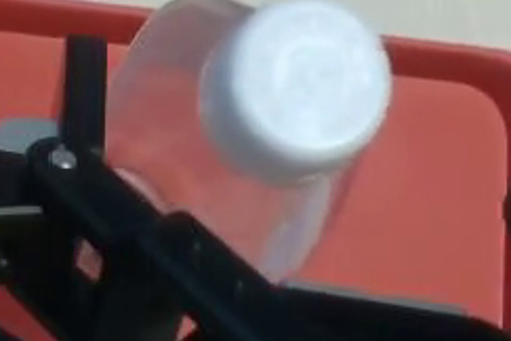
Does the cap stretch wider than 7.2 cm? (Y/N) N
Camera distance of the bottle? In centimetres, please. 23.4
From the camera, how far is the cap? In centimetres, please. 23.6
